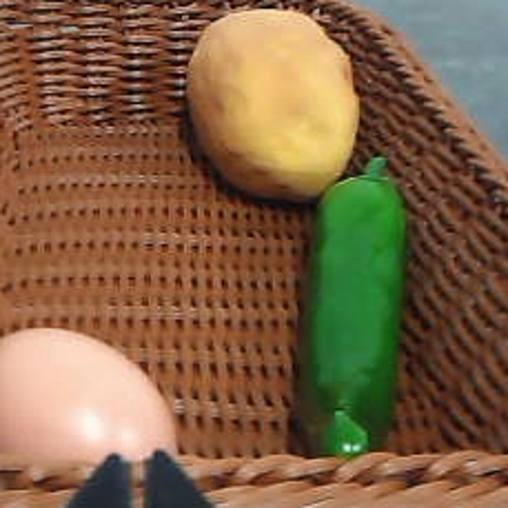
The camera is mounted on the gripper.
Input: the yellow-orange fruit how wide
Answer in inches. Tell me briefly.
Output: Roughly 2.6 inches.
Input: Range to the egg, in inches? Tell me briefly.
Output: It's 9.2 inches away.
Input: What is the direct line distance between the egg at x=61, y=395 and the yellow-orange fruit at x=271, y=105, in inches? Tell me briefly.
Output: I get 6.6 inches.
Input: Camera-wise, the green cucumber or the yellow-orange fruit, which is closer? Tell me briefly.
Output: It's the green cucumber.
